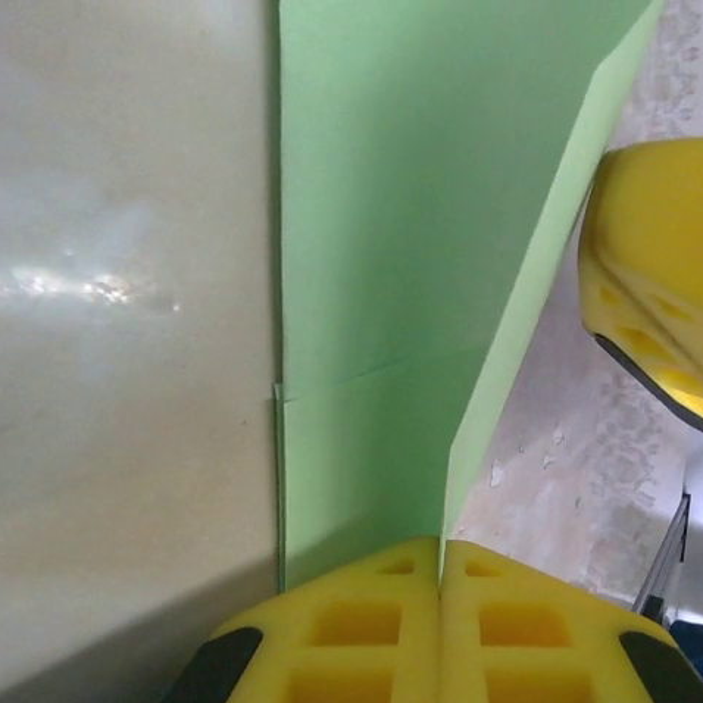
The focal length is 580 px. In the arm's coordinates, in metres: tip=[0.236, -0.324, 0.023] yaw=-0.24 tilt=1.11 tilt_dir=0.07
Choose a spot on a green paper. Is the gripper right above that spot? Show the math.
Green paper: at (377, 72)
Where the gripper would land: (381, 552)
Offset right in the picture ≈ -0.011 m
Offset up in the picture ≈ 0.074 m
Picture right, in the arm's axes = (cos(yaw), sin(yaw)) = (cos(-0.24), sin(-0.24)) = (0.971, -0.238)
Picture up, in the arm's axes = (-sin(yaw), cos(yaw)) = (0.238, 0.971)
Move = offset right × picture right + offset up × picture up = -0.011 × (0.971, -0.238) + 0.074 × (0.238, 0.971) = (0.007, 0.074) m
New position = tip + move = (0.236, -0.324) + (0.007, 0.074) = (0.243, -0.250) m
Length of the move = √(0.007² + 0.074²) = 0.074 m
Lined up (within 0.02 m)? 0.074 ≥ 0.02, so no
